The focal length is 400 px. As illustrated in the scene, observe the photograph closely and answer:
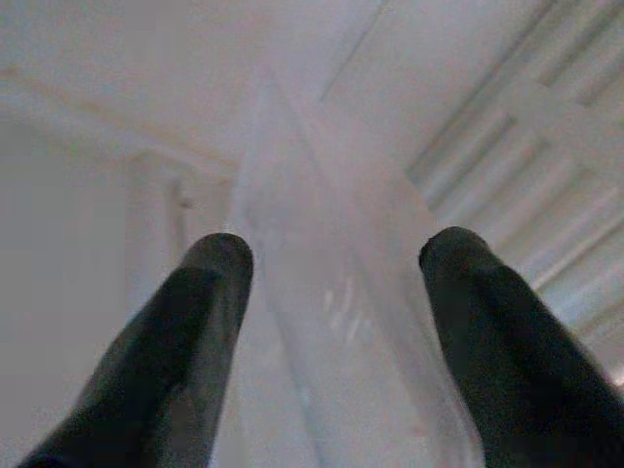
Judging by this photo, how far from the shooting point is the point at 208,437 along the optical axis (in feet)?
0.22

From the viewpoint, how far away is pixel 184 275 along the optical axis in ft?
0.24

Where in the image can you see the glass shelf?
(331, 331)

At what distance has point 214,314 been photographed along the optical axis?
0.07m

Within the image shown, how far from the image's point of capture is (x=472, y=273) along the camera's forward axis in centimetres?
7.6

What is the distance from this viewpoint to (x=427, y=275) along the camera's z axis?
0.10 metres

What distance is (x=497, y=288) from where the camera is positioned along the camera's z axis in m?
0.07
